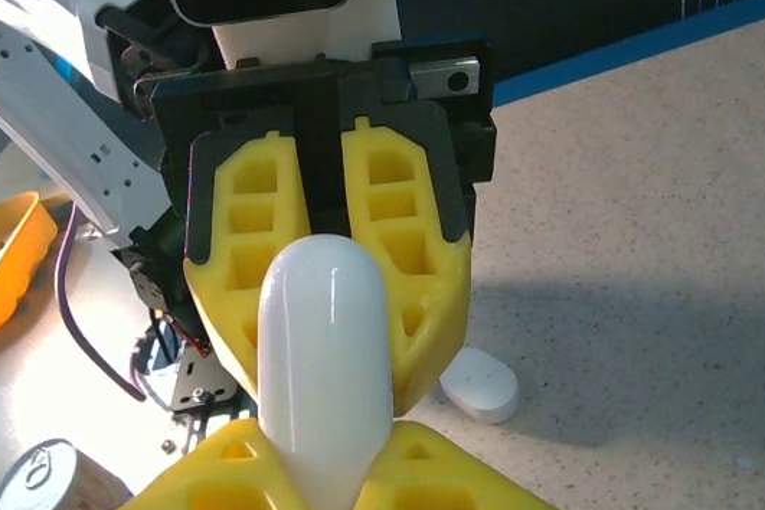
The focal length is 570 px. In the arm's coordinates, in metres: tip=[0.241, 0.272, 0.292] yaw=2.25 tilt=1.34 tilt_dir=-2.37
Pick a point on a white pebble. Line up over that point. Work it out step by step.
White pebble: at (480, 385)
Going straight down, the gripper lands at: (336, 460)
Offset right in the picture ~ 0.014 m
Offset up in the picture ~ 0.186 m
Picture right, in the arm's axes = (cos(yaw), sin(yaw)) = (cos(2.25), sin(2.25)) = (-0.628, 0.778)
Picture up, in the arm's axes = (-sin(yaw), cos(yaw)) = (-0.778, -0.628)
Move = offset right * picture right + offset up * picture up = 0.014 * (-0.628, 0.778) + 0.186 * (-0.778, -0.628) = (-0.153, -0.106) m
New position = tip + move = (0.241, 0.272) + (-0.153, -0.106) = (0.088, 0.166) m
Distance to move = sqrt((-0.153)**2 + (-0.106)**2) = 0.186 m
Lined up before moving (within 0.02 m)? 0.186 >= 0.02, so no
